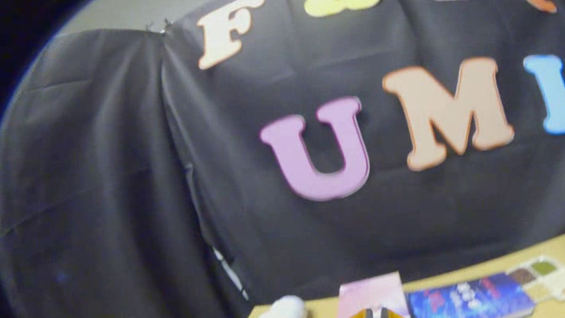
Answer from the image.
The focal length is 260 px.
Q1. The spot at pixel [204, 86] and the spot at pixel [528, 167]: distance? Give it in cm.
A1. 116.0cm

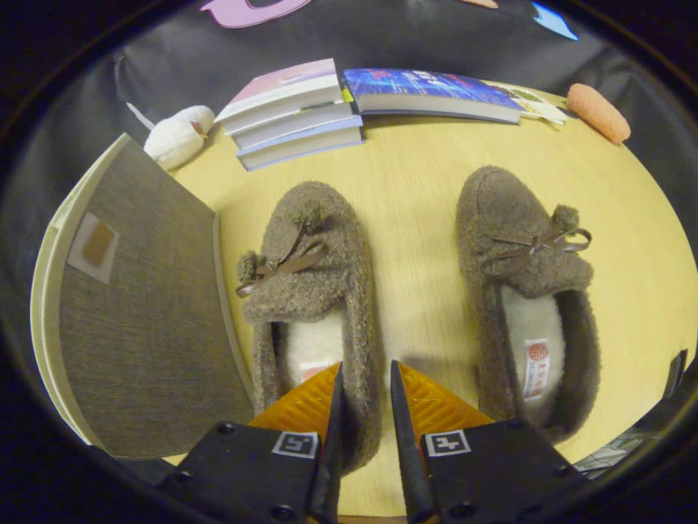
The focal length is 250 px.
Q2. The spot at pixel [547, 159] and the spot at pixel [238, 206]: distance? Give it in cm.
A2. 44.4cm

